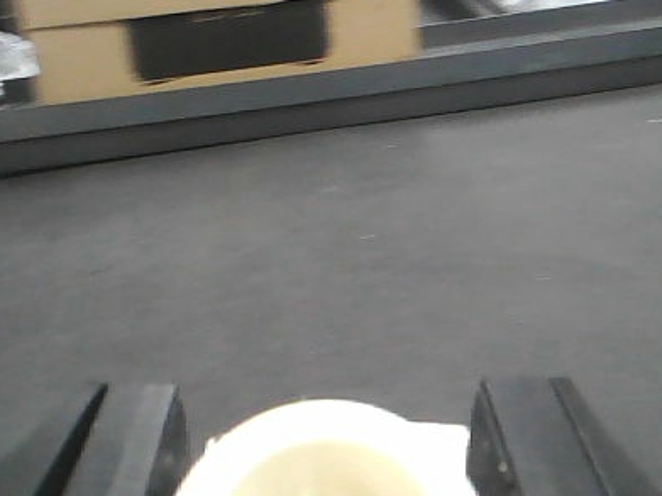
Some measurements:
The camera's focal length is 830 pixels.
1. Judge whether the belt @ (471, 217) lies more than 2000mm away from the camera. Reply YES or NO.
NO
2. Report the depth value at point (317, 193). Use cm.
89.0cm
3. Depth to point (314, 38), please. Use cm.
101.3cm
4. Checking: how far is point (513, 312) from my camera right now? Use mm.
679mm
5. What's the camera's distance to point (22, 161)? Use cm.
101.6cm
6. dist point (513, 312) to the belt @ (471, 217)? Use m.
0.164m
